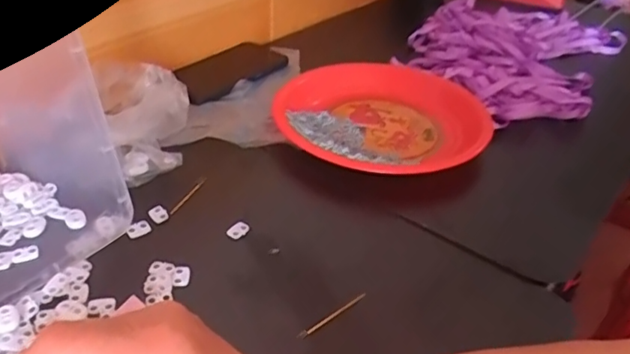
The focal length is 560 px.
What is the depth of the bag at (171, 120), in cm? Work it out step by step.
Endpoints: (98, 91), (300, 71)
True span ≈ 21.8 cm
Span in pixels = √((300 - 98)² + (91 - 71)²) = 203 px
Distance from the camera = focal length · true span / span in pixels = 560 · 21.8 / 203 = 60.1 cm
